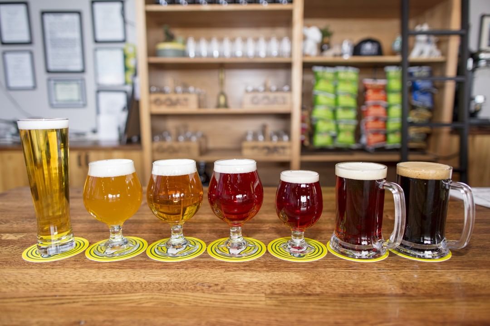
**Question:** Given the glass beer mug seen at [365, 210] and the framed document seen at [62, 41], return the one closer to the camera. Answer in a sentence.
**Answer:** Of the glass beer mug seen at [365, 210] and the framed document seen at [62, 41], nearest the camera position is the glass beer mug.

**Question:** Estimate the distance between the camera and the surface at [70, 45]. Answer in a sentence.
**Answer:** Measured from the camera, the surface at [70, 45] is 2.33 m away.

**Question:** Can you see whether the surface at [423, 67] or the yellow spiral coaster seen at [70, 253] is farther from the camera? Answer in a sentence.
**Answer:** Of the two, the surface at [423, 67] and the yellow spiral coaster seen at [70, 253], the farther is the surface at [423, 67].

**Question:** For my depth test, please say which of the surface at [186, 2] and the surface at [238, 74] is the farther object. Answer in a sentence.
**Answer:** Out of the surface at [186, 2] and the surface at [238, 74], the one further from the camera is the surface at [238, 74].

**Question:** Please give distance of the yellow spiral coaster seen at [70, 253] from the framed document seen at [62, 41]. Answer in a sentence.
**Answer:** The yellow spiral coaster seen at [70, 253] and the framed document seen at [62, 41] are 1.97 m apart.

